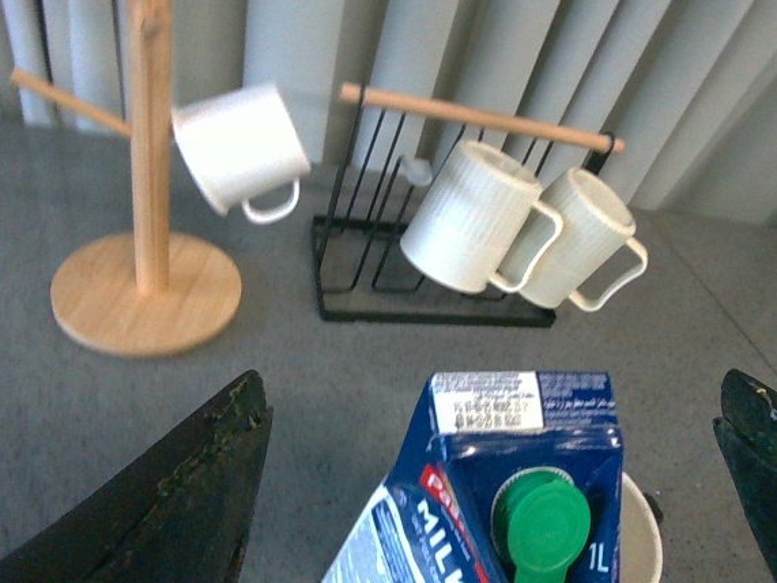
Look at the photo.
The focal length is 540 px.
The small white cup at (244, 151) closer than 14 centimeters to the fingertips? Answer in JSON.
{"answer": false}
